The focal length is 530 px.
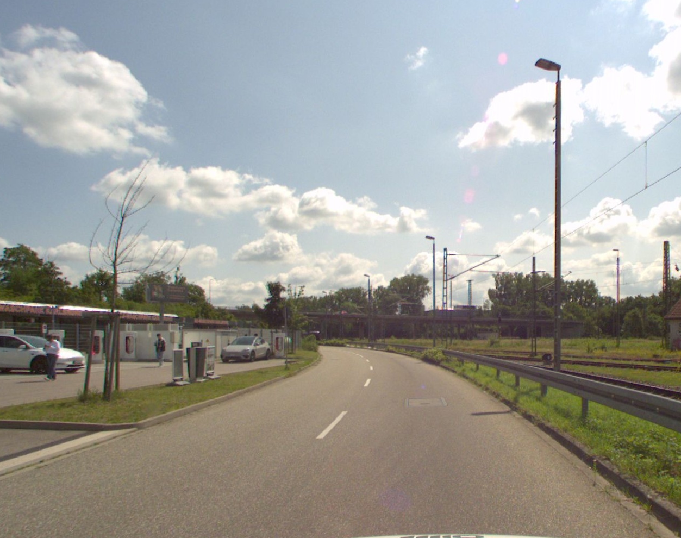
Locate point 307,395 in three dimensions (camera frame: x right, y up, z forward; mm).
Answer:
(-821, -3512, 14914)

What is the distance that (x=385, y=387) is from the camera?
16.6 metres

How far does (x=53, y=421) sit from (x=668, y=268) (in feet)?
200

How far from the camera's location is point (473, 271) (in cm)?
3535

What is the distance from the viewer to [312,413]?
11.1m

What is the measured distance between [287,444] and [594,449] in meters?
4.33

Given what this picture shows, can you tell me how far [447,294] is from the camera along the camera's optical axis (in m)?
35.0

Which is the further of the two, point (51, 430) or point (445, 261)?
point (445, 261)

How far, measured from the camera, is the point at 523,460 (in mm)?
5838

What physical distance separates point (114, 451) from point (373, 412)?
4.81 m

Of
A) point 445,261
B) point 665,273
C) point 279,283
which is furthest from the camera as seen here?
point 665,273

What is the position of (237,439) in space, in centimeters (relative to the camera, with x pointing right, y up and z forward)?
(-157, -266, 848)

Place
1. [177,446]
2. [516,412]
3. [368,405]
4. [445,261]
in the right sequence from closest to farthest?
[177,446] → [516,412] → [368,405] → [445,261]

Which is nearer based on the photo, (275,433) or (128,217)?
(275,433)

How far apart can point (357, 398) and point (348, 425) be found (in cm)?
442

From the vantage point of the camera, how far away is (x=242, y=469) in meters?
6.39

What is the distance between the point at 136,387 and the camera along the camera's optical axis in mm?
17842

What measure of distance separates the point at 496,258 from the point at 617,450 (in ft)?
102

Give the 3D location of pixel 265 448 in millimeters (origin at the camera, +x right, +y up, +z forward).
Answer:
(-1021, -2533, 7600)

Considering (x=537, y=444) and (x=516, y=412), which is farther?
(x=516, y=412)

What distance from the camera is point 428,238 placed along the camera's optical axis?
46053 millimetres

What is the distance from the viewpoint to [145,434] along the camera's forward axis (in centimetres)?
954

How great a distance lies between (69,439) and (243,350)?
25.3 metres
